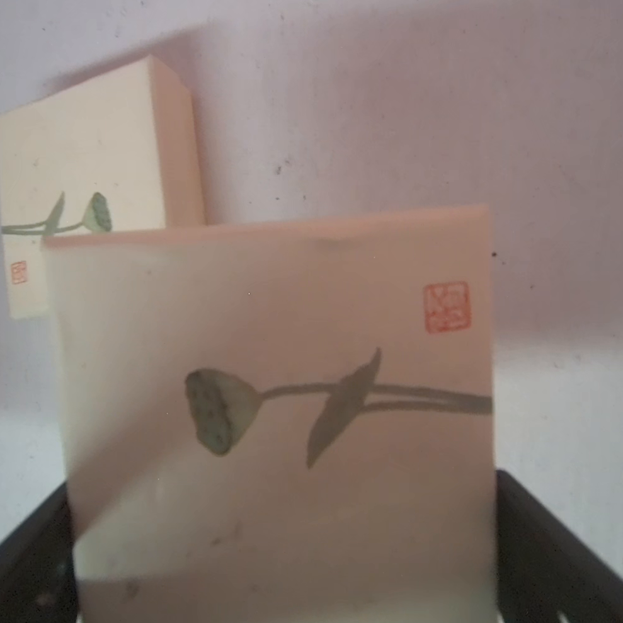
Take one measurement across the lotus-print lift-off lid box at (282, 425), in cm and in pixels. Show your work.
Physical size ~ 8.9 cm
Edges: (62, 432), (491, 419)
Size in the image = sqrt((491 - 62)**2 + (432 - 419)**2) = 429 px
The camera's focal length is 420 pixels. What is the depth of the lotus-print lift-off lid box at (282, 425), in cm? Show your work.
Depth = focal length * physical size / size in the image = 420 * 8.9 / 429 = 8.7 cm
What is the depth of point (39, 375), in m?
0.23
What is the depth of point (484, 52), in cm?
16.7
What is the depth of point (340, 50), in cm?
18.4
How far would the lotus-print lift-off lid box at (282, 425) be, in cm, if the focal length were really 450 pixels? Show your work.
Depth = focal length * physical size / size in the image = 450 * 8.9 / 429 = 9.3 cm
